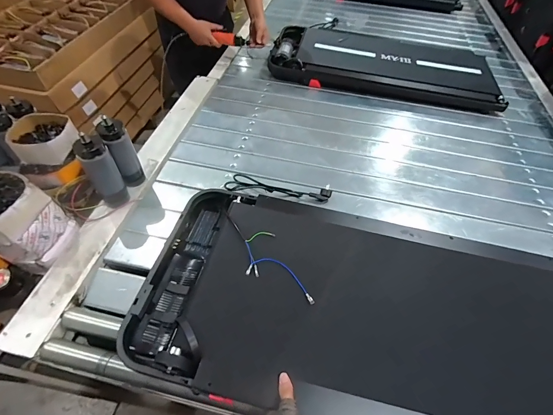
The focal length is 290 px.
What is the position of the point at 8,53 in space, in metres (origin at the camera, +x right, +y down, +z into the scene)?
(-1.202, -0.690, 1.288)

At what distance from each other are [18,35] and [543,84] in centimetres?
254.6

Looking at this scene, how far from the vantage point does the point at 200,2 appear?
1189 mm

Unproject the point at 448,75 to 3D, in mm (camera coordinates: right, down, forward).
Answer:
(808, -619, 1352)

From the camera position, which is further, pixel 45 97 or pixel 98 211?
pixel 45 97

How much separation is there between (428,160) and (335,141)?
38.0cm

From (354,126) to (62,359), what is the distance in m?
1.158

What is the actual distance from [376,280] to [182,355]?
59.3 centimetres

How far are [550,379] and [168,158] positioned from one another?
3.925ft

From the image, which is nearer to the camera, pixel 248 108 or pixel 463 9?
pixel 248 108

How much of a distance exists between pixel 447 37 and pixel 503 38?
0.306m

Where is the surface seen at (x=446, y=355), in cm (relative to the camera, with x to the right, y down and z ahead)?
(48.1, 41.9, 81.1)

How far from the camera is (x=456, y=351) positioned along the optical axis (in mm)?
794

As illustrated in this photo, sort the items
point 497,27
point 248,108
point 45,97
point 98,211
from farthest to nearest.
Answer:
1. point 497,27
2. point 45,97
3. point 248,108
4. point 98,211

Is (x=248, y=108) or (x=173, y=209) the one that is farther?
(x=248, y=108)

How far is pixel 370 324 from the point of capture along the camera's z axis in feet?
3.038

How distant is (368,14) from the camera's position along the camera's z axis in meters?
1.914

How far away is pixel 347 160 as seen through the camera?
3.506 ft

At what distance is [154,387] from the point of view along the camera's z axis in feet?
1.948

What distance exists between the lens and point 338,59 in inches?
55.15

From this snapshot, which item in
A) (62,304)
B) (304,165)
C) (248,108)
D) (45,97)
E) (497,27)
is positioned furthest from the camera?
(497,27)

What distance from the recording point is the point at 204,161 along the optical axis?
100.1 cm

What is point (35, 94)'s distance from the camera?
1296 mm
